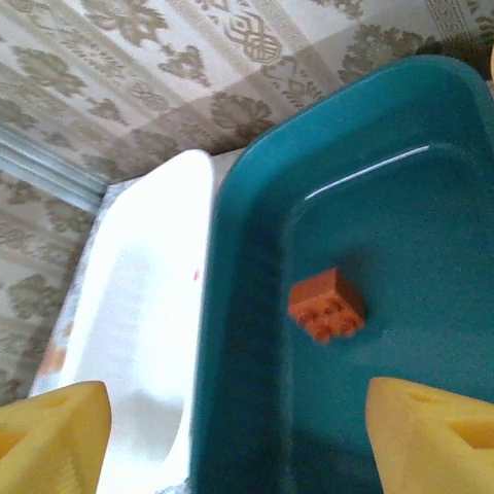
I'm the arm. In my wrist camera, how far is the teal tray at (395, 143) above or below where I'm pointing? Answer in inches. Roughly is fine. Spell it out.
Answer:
Up one inch.
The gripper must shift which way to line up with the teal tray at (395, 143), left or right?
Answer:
Right.
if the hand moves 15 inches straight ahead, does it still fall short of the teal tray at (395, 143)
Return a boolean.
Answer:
False
